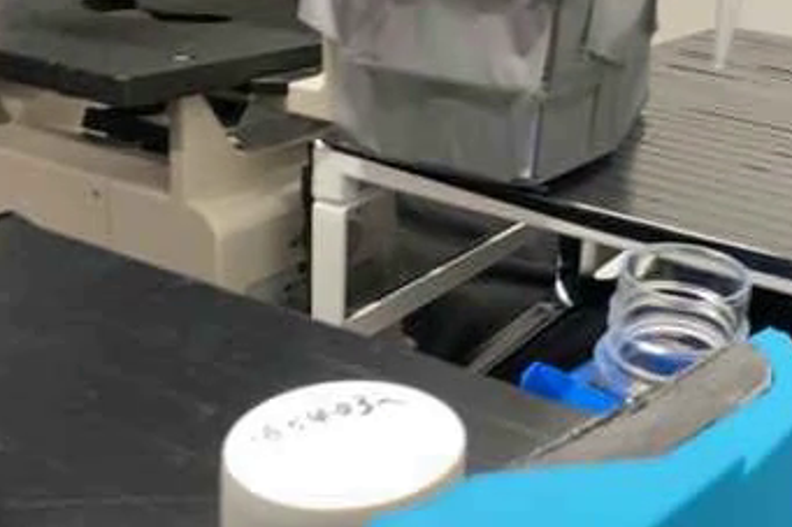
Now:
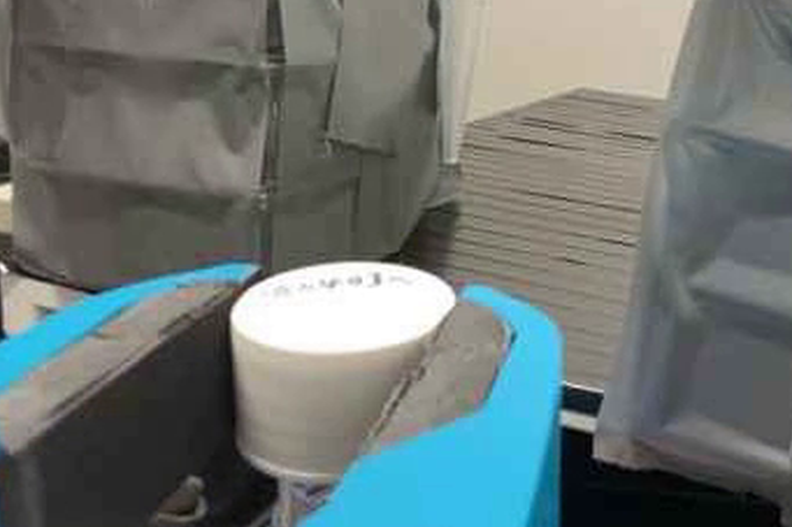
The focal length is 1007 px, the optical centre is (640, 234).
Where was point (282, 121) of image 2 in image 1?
[558, 34]
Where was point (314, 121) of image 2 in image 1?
[577, 36]
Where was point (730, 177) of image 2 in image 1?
out of view
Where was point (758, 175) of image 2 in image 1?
out of view
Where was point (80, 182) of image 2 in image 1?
[393, 76]
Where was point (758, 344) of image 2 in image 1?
out of view
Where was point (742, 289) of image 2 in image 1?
out of view
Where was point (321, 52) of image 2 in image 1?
out of view
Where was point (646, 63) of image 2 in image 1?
[782, 4]
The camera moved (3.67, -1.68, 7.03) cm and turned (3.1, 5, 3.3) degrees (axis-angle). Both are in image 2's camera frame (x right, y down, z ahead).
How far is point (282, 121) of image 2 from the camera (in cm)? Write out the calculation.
Same point in image 1: (558, 34)
Lens distortion: small
Without the rotation = (558, 34) rotated by (-3.1, -5, -3.3) degrees = (460, 96)
Shift in x = 460 - 282 = 178 px
Pixels from centre = 460 - 640 = -180 px
Depth = (focal length * move right - pixels from centre * move ahead) / shift = (1007 * 3.67 - (-180) * 7.03) / 178 = (3695.69 - (-1265.4)) / 178 = 4961.09 / 178 = 27.9 cm
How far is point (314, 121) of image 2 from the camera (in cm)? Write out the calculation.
Same point in image 1: (577, 36)
Lens distortion: small
Without the rotation = (577, 36) rotated by (-3.1, -5, -3.3) degrees = (479, 97)
Shift in x = 479 - 314 = 165 px
Pixels from centre = 479 - 640 = -161 px
Depth = (focal length * move right - pixels from centre * move ahead) / shift = (1007 * 3.67 - (-161) * 7.03) / 165 = (3695.69 - (-1131.83)) / 165 = 4827.52 / 165 = 29.3 cm
